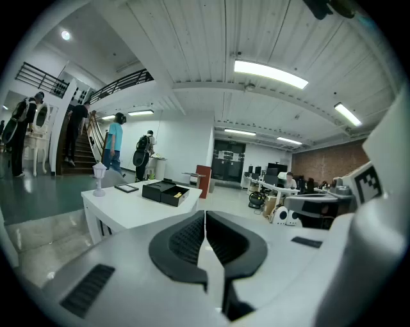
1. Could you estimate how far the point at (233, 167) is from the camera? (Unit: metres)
4.979
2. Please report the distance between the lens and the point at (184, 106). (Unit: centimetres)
301.0
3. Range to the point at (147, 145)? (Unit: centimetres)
258.6
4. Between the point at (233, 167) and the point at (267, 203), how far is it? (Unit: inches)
120.4
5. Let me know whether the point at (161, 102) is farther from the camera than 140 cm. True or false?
True.
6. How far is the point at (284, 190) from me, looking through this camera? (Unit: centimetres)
182.3
